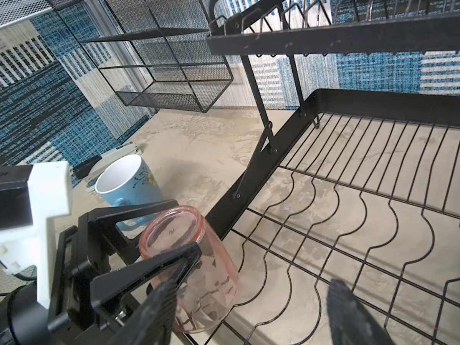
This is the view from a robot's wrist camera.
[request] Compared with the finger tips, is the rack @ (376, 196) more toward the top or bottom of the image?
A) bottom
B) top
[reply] B)
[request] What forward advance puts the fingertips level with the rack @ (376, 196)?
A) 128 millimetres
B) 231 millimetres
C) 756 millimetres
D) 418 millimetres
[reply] B)
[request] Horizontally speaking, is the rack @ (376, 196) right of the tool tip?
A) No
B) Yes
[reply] B)
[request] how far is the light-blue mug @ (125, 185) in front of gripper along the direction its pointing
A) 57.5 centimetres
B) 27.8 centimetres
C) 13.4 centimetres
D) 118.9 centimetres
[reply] B)
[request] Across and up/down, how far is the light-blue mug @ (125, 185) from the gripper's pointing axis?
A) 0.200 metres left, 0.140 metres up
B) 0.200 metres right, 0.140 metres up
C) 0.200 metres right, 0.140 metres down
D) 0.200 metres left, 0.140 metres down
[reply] D)
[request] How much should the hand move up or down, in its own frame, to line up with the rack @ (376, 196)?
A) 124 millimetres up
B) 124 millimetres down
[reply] B)
